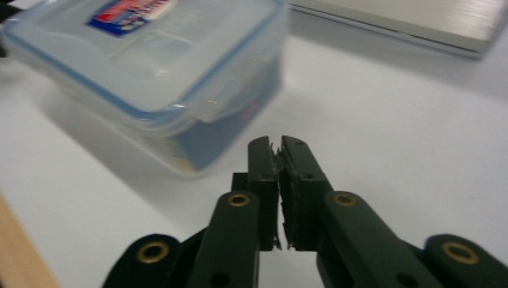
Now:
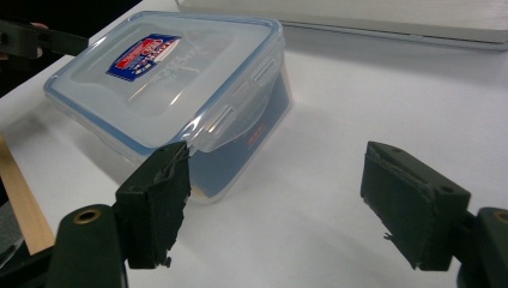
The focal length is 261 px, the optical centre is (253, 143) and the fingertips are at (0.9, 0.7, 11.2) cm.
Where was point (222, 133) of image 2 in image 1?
[221, 105]
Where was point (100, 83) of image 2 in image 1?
[77, 35]
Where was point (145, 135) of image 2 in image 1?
[137, 97]
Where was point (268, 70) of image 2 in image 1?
[272, 45]
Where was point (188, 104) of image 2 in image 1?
[187, 70]
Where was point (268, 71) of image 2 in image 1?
[272, 46]
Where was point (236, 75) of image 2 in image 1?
[241, 45]
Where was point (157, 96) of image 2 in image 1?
[150, 58]
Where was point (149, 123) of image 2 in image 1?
[141, 85]
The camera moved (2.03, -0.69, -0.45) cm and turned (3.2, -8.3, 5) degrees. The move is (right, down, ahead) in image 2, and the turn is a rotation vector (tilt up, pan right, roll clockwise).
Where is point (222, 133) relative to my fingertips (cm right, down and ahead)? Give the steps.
In image 1: (221, 105)
Lens distortion: small
With the camera's turn undone = (221, 105) rotated by (-3.2, 8.3, -5) degrees = (257, 121)
Disparity in x = 257 - 222 = 35 px
Pixels from centre = 257 - 253 = 4 px
Depth = (focal length * move right - pixels from centre * move ahead) / disparity = (261 * 2.03 - 4 * (-0.45)) / 35 = (529.83 - (-1.8)) / 35 = 531.63 / 35 = 15.2 cm
Right of the camera = (x - centre x) * depth / focal length = (222 - 253) * 15.2 / 261 = -1.8 cm
Down from the camera = (y - centre y) * depth / focal length = (133 - 143) * 15.2 / 261 = -0.6 cm
Offset = (right, down, depth) - fingertips = (-1.8, -0.6, 15.2) - (0.9, 0.7, 11.2) = (-2.7, -1.3, 4.0) cm
Between the fingers? no
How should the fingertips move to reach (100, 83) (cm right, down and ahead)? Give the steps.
In image 1: (77, 35)
Lens distortion: small
With the camera's turn undone = (77, 35) rotated by (-3.2, 8.3, -5) degrees = (123, 72)
Disparity in x = 123 - 100 = 23 px
Pixels from centre = 123 - 253 = -130 px
Depth = (focal length * move right - pixels from centre * move ahead) / disparity = (261 * 2.03 - (-130) * (-0.45)) / 23 = (529.83 - 58.5) / 23 = 471.33 / 23 = 20.5 cm
Right of the camera: about -12.2 cm
Down from the camera: about -4.8 cm
Offset = (right, down, depth) - fingertips = (-12.2, -4.8, 20.5) - (0.9, 0.7, 11.2) = (-13.1, -5.5, 9.3) cm
Between the fingers? no
